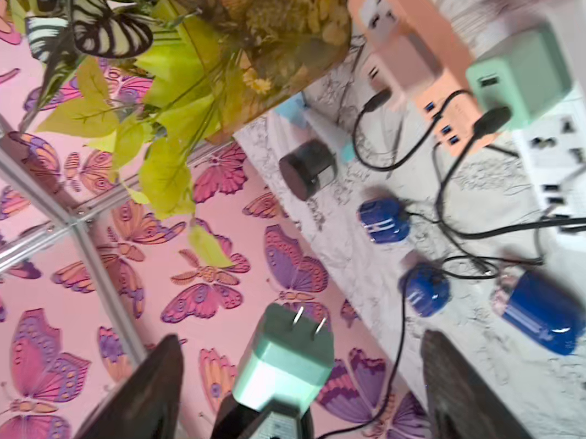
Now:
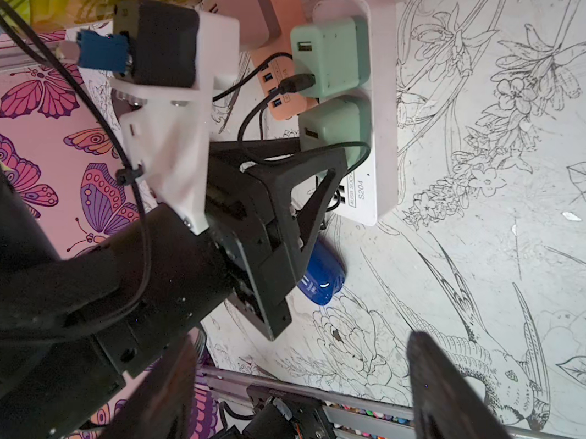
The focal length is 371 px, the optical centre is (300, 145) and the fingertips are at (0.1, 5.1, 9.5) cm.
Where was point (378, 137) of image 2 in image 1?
out of view
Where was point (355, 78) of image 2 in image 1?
[558, 92]
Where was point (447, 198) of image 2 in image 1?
out of view
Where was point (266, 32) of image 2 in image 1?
[428, 72]
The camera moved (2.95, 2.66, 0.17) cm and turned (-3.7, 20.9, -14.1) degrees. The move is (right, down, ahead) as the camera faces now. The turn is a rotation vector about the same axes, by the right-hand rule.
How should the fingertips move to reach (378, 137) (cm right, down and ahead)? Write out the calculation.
Same point in image 1: out of view, so can't triangulate
Estimated depth ~ 26.3 cm
Right of the camera = (x - centre x) * depth / focal length = (378 - 300) * 26.3 / 371 = 5.5 cm
Down from the camera = (y - centre y) * depth / focal length = (137 - 145) * 26.3 / 371 = -0.6 cm
From the fingertips = (right, down, depth) - fingertips = (5.5, -0.6, 26.3) - (0.1, 5.1, 9.5) = (5.4, -5.7, 16.8) cm
Between the fingers? no
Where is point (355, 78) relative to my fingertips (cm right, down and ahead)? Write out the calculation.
Same point in image 1: (558, 92)
Lens distortion: small
Corrected for the turn = (558, 92) rotated by (3.7, -20.9, 14.1) degrees = (400, 118)
Disparity in x = 400 - 355 = 45 px
Pixels from centre = 400 - 300 = 100 px
Depth = (focal length * move right - pixels from centre * move ahead) / disparity = (371 * 2.95 - 100 * 0.17) / 45 = (1094.45 - 17) / 45 = 1077.45 / 45 = 23.9 cm
Right of the camera ~ 3.6 cm
Down from the camera ~ -4.0 cm
From the fingertips = (right, down, depth) - fingertips = (3.6, -4.0, 23.9) - (0.1, 5.1, 9.5) = (3.5, -9.1, 14.4) cm
Between the fingers? no
